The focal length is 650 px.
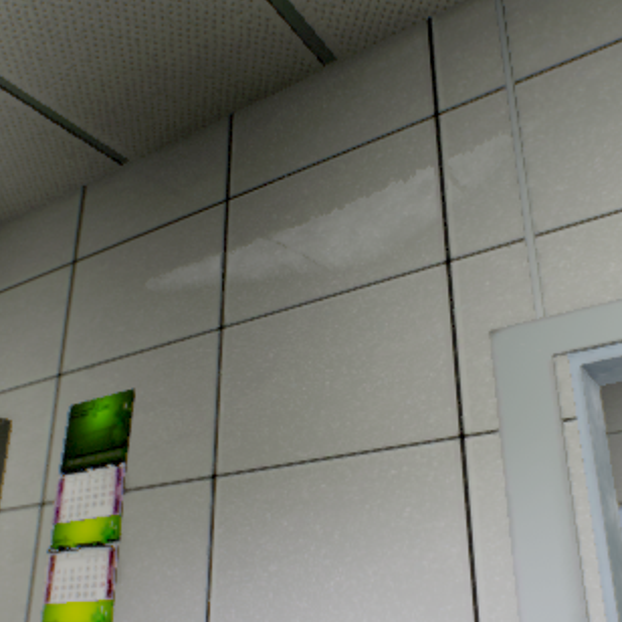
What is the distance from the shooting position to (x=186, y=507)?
6.56ft

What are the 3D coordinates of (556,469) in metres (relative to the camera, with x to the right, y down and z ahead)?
(0.55, 0.36, 1.35)

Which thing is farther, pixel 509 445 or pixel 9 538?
pixel 9 538

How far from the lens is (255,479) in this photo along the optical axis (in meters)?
1.88

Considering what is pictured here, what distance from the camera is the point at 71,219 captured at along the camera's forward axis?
9.68ft

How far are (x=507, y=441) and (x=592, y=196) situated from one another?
644mm

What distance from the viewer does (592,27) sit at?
5.68 feet

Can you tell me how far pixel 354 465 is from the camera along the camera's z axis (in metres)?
1.69

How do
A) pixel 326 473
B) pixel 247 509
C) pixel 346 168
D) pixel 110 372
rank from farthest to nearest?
pixel 110 372
pixel 346 168
pixel 247 509
pixel 326 473

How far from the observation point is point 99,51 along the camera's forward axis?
2.31 meters

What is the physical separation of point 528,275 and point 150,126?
1.64 m

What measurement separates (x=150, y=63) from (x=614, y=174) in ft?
5.15

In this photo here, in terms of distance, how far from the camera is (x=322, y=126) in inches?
87.7

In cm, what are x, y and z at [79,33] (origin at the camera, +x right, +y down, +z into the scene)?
(-70, -85, 225)

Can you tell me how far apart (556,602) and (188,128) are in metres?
2.11

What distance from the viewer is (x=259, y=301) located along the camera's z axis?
2.12 metres

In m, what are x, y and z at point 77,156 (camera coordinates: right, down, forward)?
(-0.90, -0.59, 2.80)

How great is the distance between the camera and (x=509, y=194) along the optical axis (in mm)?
1701

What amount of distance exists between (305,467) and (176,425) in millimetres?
553

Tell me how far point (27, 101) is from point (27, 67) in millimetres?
193

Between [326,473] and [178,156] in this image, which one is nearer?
[326,473]

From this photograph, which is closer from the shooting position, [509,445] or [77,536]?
[509,445]

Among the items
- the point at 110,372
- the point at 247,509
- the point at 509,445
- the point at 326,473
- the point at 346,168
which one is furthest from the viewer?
the point at 110,372
